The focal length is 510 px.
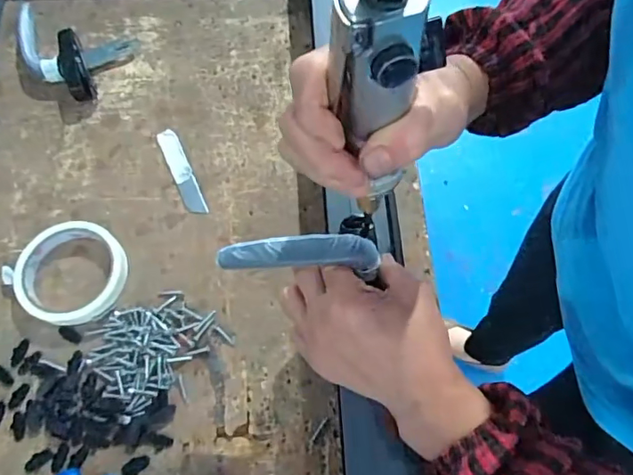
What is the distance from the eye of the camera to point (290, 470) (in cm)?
41.7

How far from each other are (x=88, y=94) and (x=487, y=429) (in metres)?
0.50

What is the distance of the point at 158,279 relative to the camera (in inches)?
18.68

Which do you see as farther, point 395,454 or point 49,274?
point 49,274

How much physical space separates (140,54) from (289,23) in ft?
0.58

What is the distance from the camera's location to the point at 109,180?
515 millimetres

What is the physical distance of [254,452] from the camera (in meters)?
0.42

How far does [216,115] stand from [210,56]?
0.263ft

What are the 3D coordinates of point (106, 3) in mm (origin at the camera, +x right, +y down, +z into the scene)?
(-249, -277, 607)

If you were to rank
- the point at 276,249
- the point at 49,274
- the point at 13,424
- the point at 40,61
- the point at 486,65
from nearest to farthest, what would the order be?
the point at 486,65
the point at 276,249
the point at 13,424
the point at 49,274
the point at 40,61

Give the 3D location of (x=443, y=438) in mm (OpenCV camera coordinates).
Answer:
(76, 120, 306)

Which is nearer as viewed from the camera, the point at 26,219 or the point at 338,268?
the point at 338,268

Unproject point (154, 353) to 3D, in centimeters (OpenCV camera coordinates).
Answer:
(-14.1, 10.0, 44.4)

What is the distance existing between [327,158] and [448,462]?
19.1 centimetres

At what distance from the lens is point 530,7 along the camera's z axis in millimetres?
318

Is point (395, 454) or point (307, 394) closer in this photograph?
point (395, 454)

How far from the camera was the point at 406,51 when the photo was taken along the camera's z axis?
22.3 cm

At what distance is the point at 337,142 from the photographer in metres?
0.27

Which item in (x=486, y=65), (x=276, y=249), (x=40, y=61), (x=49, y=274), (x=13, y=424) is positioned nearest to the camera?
(x=486, y=65)

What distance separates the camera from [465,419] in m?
0.30

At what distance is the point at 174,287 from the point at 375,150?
0.28 metres

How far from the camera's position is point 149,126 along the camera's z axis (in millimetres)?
540

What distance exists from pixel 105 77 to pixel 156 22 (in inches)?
3.64
